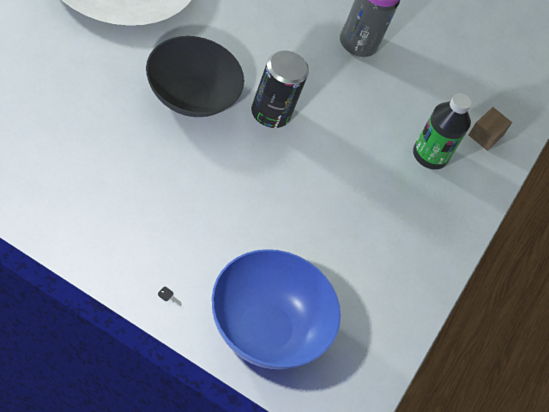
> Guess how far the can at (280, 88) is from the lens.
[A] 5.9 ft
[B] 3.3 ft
[A] 5.9 ft
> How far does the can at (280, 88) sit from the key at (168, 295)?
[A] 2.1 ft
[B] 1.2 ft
[B] 1.2 ft
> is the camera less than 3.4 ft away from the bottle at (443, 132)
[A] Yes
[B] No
[B] No
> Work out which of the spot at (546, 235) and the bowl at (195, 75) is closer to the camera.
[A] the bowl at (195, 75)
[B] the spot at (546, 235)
[A] the bowl at (195, 75)
